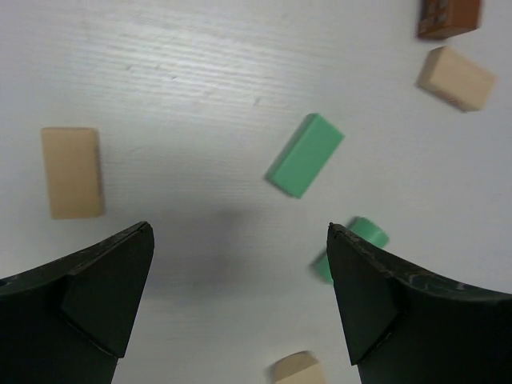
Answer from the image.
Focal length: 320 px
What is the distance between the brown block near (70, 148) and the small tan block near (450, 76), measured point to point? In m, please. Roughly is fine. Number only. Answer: 0.28
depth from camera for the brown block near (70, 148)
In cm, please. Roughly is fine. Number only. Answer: 20
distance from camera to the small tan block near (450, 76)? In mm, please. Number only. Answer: 246
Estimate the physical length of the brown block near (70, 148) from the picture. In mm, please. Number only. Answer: 59
